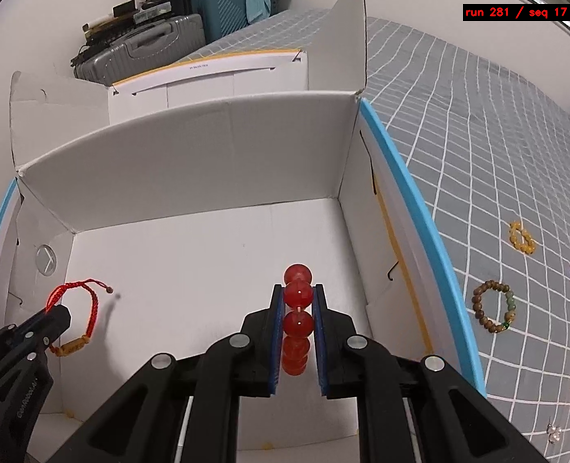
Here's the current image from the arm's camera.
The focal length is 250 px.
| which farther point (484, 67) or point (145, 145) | point (484, 67) |
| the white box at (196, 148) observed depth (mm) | 180 |
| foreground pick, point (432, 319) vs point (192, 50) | point (432, 319) |
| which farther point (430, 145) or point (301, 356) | point (430, 145) |
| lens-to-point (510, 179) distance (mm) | 295 |
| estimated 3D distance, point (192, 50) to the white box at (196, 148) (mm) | 800 |
